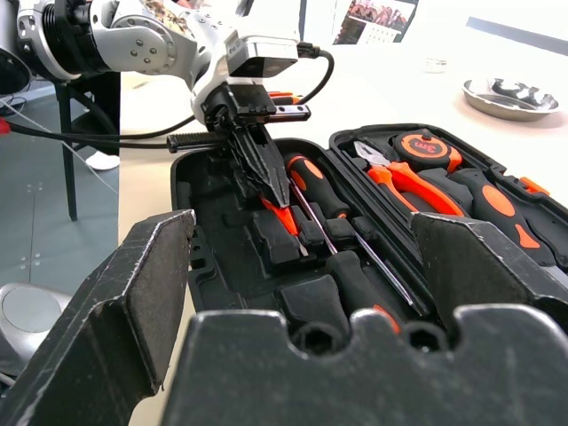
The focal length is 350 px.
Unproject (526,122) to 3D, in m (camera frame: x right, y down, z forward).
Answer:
(0.367, -0.133, 0.515)

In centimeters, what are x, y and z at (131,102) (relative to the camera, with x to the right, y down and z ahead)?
(-20.0, -14.8, 47.1)

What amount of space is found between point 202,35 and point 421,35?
48.4 cm

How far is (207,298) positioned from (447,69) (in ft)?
2.36

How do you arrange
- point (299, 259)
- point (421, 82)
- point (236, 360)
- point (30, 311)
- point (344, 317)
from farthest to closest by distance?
point (421, 82) > point (30, 311) > point (299, 259) > point (344, 317) > point (236, 360)

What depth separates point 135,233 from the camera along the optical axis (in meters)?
0.07

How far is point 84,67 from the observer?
0.987 ft

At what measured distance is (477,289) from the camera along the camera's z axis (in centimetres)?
7.0

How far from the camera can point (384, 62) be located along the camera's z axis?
0.72 metres

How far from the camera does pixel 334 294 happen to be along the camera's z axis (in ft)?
0.69

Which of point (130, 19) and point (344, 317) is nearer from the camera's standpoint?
point (344, 317)

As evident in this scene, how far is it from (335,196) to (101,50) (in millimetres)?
229

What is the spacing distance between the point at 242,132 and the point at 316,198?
3.11 inches

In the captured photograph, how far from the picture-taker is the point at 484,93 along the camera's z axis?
56.0 cm

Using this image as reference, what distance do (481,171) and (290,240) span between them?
20.8 centimetres

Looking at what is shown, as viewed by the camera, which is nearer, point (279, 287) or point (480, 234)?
point (480, 234)

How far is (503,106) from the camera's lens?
49.4cm

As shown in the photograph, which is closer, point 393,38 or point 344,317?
point 344,317

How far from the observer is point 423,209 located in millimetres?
277

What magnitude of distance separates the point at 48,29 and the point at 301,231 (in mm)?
259

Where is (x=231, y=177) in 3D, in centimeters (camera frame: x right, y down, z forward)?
(-4.2, -2.9, 30.4)

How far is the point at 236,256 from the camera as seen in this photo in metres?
0.24

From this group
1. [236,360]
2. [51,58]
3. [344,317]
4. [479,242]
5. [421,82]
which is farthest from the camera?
[421,82]
